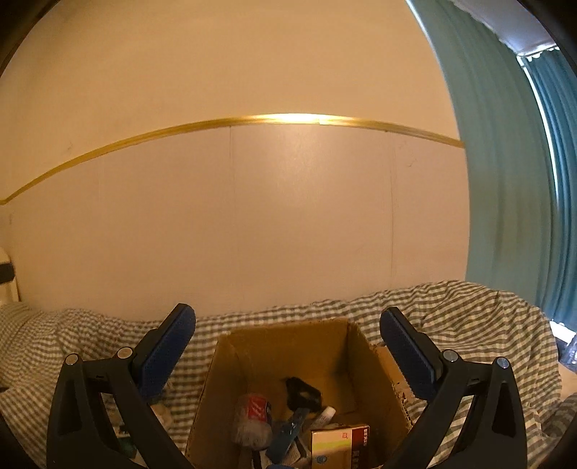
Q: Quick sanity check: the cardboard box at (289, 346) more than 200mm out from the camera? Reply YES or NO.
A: YES
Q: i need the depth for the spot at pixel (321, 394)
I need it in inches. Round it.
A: 12in, roughly.
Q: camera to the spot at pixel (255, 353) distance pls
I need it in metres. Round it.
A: About 0.34m from the camera.
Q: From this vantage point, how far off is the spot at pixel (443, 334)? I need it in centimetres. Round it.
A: The depth is 31cm.
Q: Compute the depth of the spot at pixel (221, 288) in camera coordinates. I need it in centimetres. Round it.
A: 47cm.
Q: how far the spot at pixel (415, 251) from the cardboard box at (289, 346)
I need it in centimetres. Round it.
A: Straight line: 39cm.
